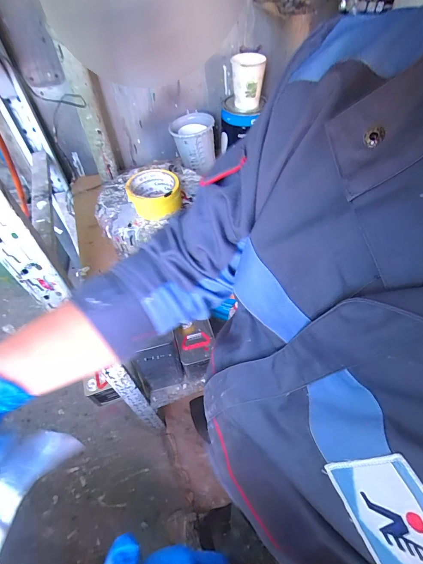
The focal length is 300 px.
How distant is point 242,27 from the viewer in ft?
2.021

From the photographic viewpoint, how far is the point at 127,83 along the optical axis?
65.1cm

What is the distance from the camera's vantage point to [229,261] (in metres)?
0.288

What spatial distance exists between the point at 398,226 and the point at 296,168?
0.083 meters

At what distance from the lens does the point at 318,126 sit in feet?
0.656

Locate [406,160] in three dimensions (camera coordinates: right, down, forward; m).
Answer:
(0.097, -0.061, 0.153)

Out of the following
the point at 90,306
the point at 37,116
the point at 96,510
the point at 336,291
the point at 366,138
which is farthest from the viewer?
the point at 96,510

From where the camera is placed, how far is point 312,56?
8.81 inches

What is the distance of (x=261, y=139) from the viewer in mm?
239

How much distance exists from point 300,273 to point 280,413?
0.118 metres

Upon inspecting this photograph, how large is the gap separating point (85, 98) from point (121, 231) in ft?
0.896

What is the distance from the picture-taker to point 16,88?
0.575m

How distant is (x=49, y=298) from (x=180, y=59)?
61.9 centimetres

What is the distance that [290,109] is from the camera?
22.1 centimetres

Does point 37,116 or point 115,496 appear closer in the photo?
point 37,116

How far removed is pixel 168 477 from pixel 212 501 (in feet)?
0.587

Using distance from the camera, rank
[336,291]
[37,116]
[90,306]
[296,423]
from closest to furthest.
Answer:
[336,291]
[296,423]
[90,306]
[37,116]

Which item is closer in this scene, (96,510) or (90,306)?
(90,306)

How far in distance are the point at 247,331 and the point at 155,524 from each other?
1.107m

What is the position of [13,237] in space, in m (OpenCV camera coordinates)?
(-0.233, -0.052, 0.360)

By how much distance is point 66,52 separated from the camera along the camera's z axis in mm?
540

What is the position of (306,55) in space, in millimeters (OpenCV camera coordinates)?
(71, -170, 228)

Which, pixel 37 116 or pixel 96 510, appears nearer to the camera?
pixel 37 116
